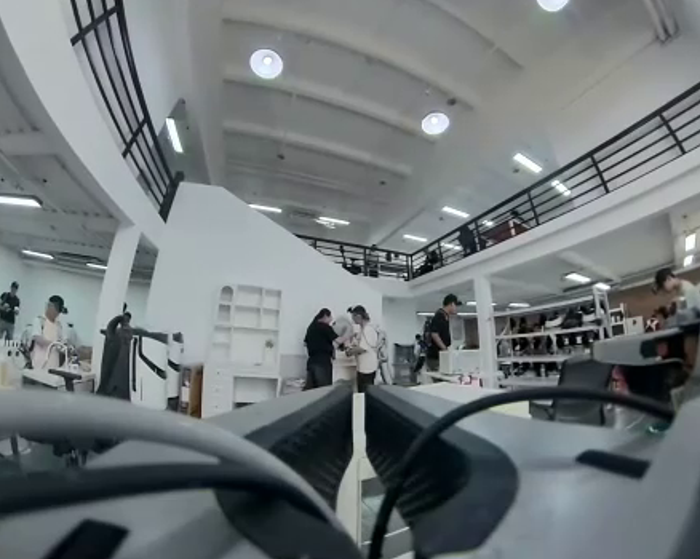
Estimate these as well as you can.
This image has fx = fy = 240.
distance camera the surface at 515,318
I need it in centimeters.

416.0 cm

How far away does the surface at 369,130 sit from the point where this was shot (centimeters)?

523.7 cm

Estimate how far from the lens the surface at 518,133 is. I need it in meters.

3.975 m

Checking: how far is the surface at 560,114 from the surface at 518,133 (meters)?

1.115 m

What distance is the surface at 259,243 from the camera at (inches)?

149.9 in

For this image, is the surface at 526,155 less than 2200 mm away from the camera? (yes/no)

no

